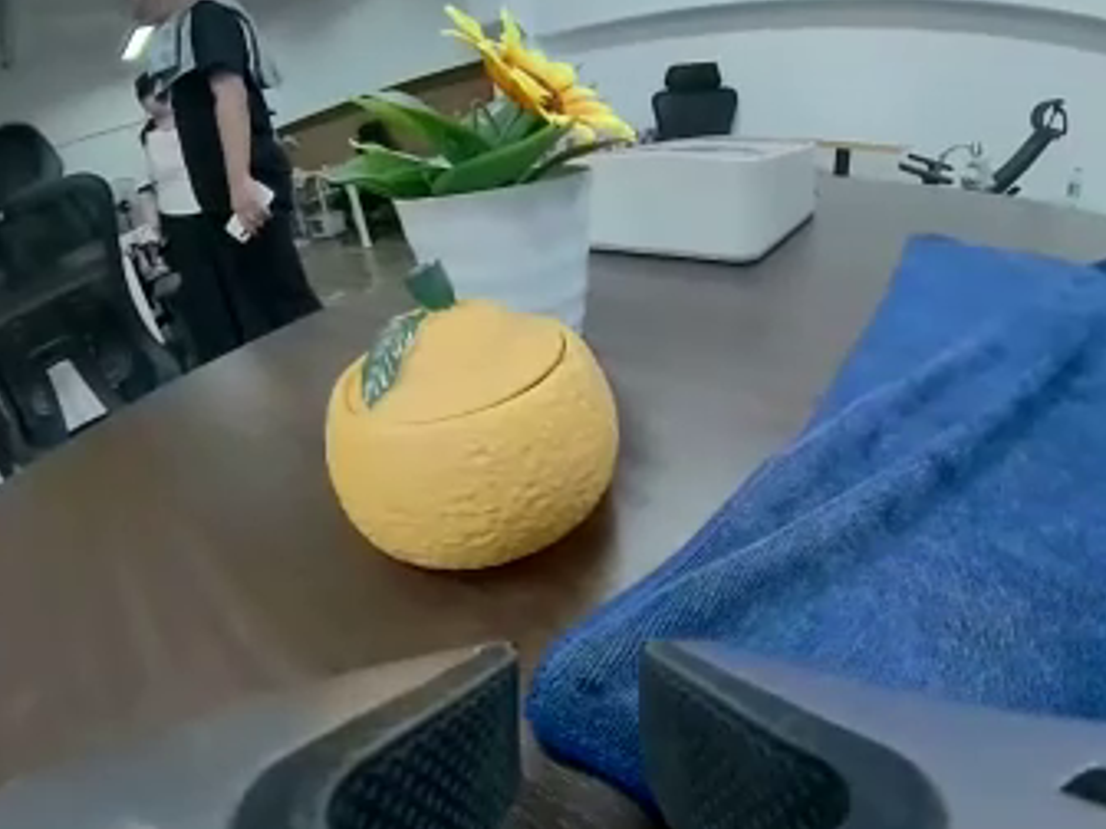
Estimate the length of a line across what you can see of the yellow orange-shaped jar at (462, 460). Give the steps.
Physical size: about 7.9 cm
Edges: (427, 567), (513, 311)
Size in the image = sqrt((513 - 427)^2 + (567 - 311)^2) = 270 px
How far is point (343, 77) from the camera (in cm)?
388.1
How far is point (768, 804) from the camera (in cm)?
6.0
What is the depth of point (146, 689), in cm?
11.7
